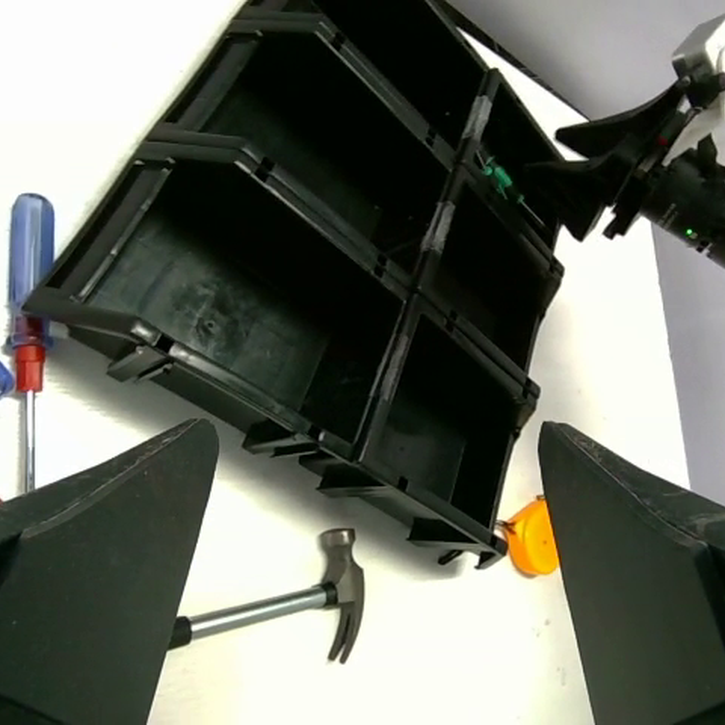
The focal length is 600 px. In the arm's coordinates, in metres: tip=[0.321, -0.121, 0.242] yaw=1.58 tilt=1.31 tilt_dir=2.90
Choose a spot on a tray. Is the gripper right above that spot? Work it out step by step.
Tray: pixel (334, 287)
Spot straight below the gripper: (97, 503)
Error right in the picture ≈ 0.106 m
Error up in the picture ≈ 0.140 m
Picture right, in the arm's axes = (cos(yaw), sin(yaw)) = (cos(1.58), sin(1.58)) = (-0.009, 1.000)
Picture up, in the arm's axes = (-sin(yaw), cos(yaw)) = (-1.000, -0.009)
Move = error right · picture right + error up · picture up = 0.106 · (-0.009, 1.000) + 0.140 · (-1.000, -0.009) = (-0.141, 0.105) m
Target = tip + move = (0.321, -0.121) + (-0.141, 0.105) = (0.180, -0.016) m
Distance to move = √((-0.141)² + 0.105²) = 0.176 m
Lined up (within 0.02 m)? 0.176 ≥ 0.02, so no
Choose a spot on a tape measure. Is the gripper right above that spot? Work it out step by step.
Tape measure: pixel (527, 542)
Spot straight below the gripper: (97, 503)
Error right in the picture ≈ 0.338 m
Error up in the picture ≈ -0.010 m
Picture right, in the arm's axes = (cos(yaw), sin(yaw)) = (cos(1.58), sin(1.58)) = (-0.009, 1.000)
Picture up, in the arm's axes = (-sin(yaw), cos(yaw)) = (-1.000, -0.009)
Move = error right · picture right + error up · picture up = 0.338 · (-0.009, 1.000) + (-0.010) · (-1.000, -0.009) = (0.007, 0.338) m
Target = tip + move = (0.321, -0.121) + (0.007, 0.338) = (0.328, 0.217) m
Distance to move = √(0.007² + 0.338²) = 0.338 m
Lined up (within 0.02 m)? 0.338 ≥ 0.02, so no
